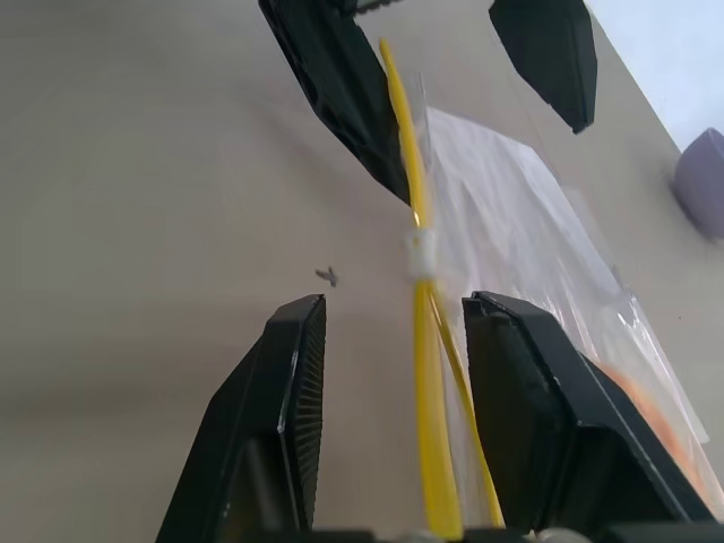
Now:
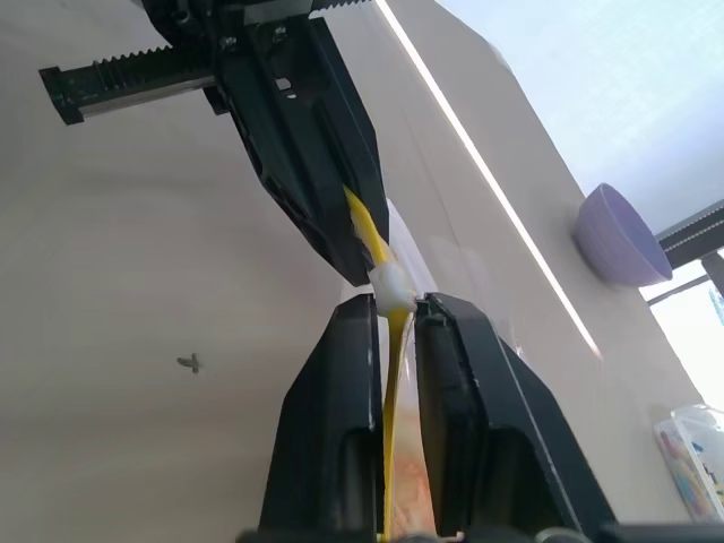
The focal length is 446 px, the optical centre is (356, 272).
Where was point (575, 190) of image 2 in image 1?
[669, 143]
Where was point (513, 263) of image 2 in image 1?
[614, 210]
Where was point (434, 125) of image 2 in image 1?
hidden
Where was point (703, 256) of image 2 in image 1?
out of view
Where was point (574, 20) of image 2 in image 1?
out of view
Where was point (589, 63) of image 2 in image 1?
[687, 1]
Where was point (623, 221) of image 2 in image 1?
out of view
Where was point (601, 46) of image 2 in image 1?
out of view
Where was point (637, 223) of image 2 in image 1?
out of view
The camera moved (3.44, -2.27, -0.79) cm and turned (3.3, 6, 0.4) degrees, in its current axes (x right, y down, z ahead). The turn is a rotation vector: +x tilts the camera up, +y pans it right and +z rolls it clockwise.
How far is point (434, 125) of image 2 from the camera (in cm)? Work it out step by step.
In image 1: hidden, so can't triangulate
Estimated depth ≈ 43.8 cm
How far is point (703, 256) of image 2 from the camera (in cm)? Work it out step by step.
In image 1: out of view, so can't triangulate
Estimated depth ≈ 72.8 cm
